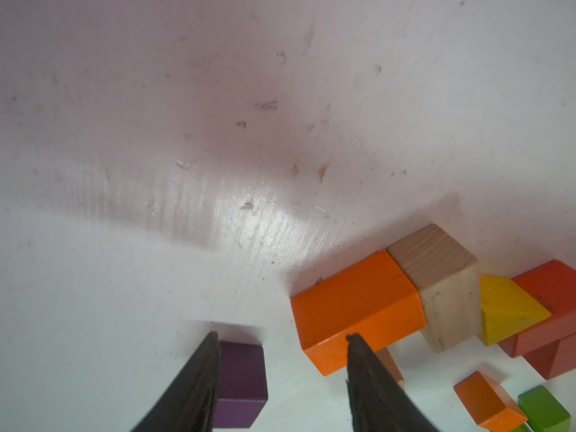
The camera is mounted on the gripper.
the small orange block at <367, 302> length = 59 millimeters
